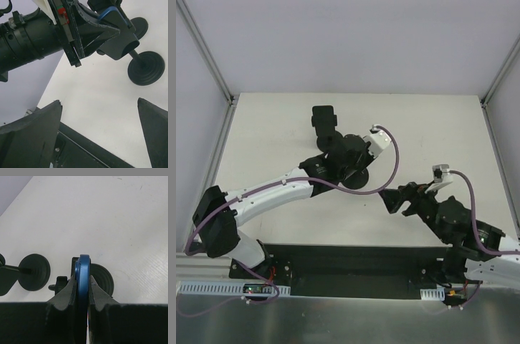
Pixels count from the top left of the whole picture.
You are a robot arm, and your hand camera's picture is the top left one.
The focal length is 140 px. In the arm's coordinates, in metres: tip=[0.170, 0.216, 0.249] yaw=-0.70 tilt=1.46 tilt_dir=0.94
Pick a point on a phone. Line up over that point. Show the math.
Phone: pixel (109, 12)
Where the gripper would land: (157, 138)
Offset right in the image ≈ 0.023 m, ignoring height (the point only appears left of the landing spot because of the viewpoint)
Offset up in the image ≈ 0.140 m
Image right, in the arm's axes = (cos(yaw), sin(yaw)) = (cos(-0.70), sin(-0.70)) = (0.765, -0.644)
Image up, in the arm's axes = (-sin(yaw), cos(yaw)) = (0.644, 0.765)
Move = offset right * image right + offset up * image up = 0.023 * (0.765, -0.644) + 0.140 * (0.644, 0.765) = (0.108, 0.092) m
New position = tip + move = (0.170, 0.216) + (0.108, 0.092) = (0.278, 0.308) m
Distance to move = sqrt(0.108^2 + 0.092^2) = 0.142 m
Lined up to begin with (within 0.02 m)? 0.142 >= 0.02, so no
